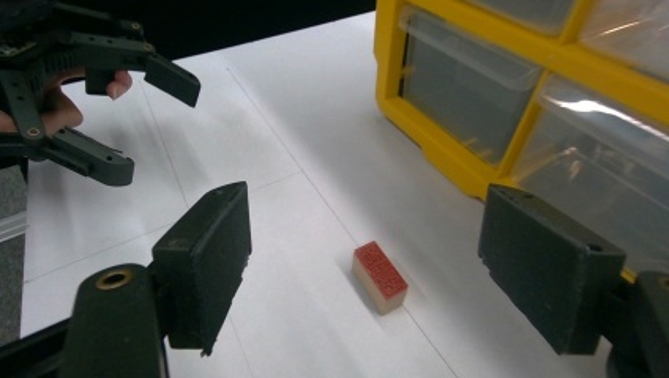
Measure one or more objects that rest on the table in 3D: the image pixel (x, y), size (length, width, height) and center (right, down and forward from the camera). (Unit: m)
red wooden block: [374, 270]; [0.037, 0.018, 0.024]; [0.026, 0.056, 0.204] m

